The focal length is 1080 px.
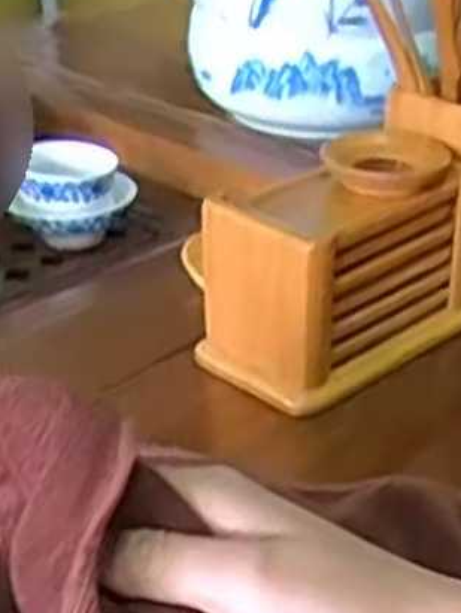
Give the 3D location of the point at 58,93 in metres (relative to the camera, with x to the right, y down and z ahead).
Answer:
(-0.135, -0.167, 0.911)

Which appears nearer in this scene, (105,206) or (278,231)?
(278,231)

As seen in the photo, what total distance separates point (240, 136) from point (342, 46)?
0.118 metres

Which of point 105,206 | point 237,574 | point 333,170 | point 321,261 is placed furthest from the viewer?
point 105,206

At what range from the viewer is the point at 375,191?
1.657 ft

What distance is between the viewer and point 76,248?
73.9cm

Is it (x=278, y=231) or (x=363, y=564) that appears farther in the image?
(x=278, y=231)

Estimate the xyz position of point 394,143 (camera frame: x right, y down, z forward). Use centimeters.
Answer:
(8.1, -7.9, 53.8)

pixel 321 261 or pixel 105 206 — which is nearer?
pixel 321 261

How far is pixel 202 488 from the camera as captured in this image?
0.308m

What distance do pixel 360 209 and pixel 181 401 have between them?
12.5 centimetres

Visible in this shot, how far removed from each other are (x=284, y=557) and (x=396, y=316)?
25.8 centimetres

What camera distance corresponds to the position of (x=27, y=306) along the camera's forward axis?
67.5cm

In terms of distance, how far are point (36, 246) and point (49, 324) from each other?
0.347ft

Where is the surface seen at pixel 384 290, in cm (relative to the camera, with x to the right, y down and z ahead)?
(7.3, -0.8, 51.7)

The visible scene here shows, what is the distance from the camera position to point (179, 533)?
0.293 meters

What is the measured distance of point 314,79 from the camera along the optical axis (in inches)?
30.35

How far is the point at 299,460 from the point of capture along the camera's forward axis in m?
0.482

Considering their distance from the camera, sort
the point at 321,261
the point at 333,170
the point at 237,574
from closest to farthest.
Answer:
the point at 237,574 < the point at 321,261 < the point at 333,170

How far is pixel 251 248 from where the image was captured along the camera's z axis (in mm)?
470

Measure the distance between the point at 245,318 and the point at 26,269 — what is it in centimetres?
26.2

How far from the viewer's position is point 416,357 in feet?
1.729

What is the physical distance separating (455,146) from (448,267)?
2.28 inches
